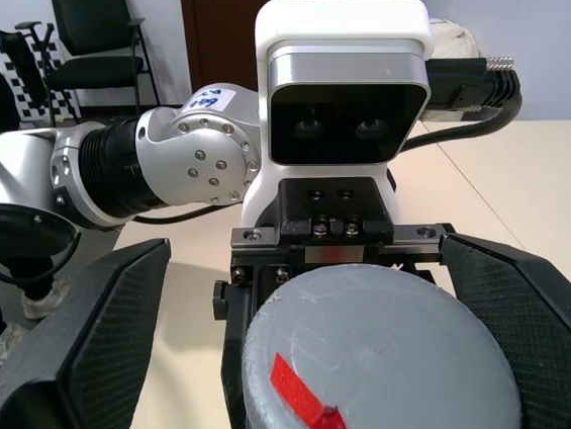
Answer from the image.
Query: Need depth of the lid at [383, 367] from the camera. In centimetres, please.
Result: 7
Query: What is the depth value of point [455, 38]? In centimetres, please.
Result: 106
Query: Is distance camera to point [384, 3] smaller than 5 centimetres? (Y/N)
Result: N
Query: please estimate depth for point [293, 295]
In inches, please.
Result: 3
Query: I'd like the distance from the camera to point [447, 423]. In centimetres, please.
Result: 7
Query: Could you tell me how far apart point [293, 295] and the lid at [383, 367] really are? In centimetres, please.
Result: 2
